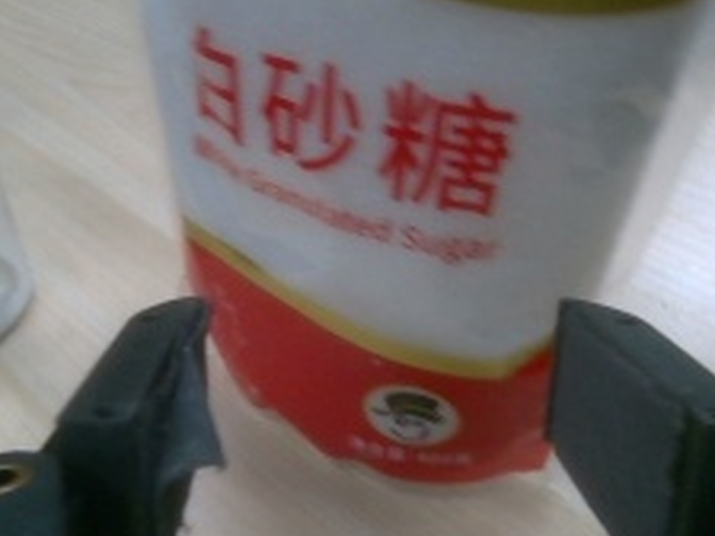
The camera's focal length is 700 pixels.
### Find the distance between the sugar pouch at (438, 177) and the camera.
124mm

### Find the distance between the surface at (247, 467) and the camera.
196mm

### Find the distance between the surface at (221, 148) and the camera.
150mm

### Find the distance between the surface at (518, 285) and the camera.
135mm

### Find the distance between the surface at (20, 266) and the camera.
236mm

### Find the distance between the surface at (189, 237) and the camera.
178mm

